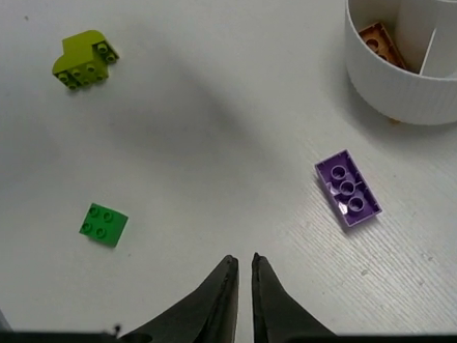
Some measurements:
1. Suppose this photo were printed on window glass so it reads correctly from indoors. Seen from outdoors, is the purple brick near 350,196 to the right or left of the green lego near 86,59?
Left
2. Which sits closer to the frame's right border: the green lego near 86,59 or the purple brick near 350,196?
The purple brick
